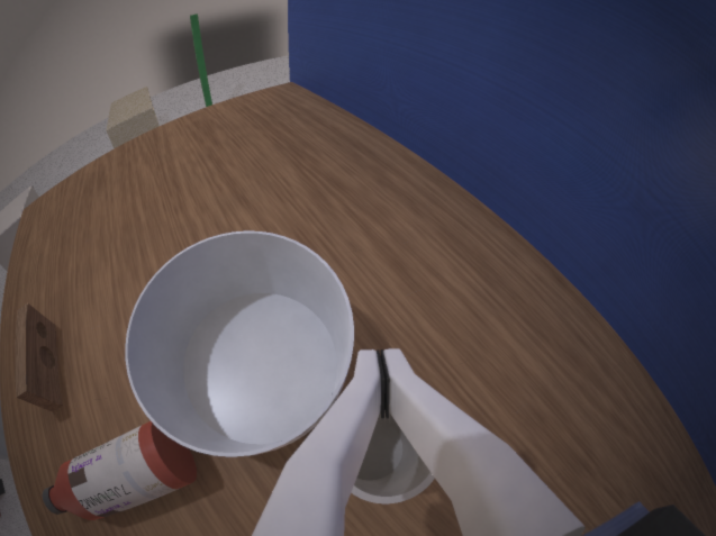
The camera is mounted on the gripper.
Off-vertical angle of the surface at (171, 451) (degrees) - 0°
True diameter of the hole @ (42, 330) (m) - 0.023 m
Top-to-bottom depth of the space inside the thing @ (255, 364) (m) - 0.086 m
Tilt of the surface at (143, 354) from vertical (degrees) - 3°
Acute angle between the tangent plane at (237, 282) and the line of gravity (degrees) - 8°
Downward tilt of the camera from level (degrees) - 54°
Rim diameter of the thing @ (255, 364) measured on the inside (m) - 0.172 m
